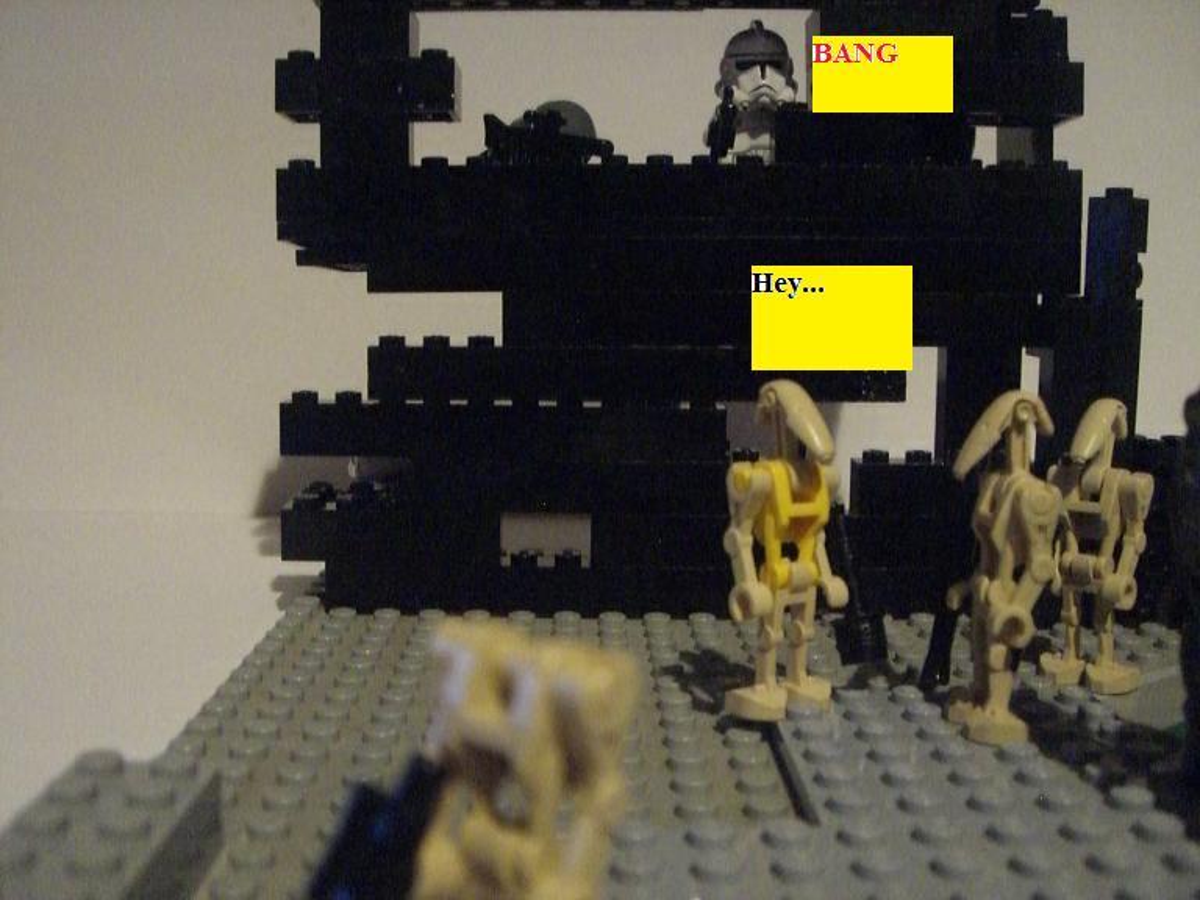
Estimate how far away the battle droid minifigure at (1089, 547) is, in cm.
19.3
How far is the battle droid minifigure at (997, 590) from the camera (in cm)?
17.3
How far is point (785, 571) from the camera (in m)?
0.174
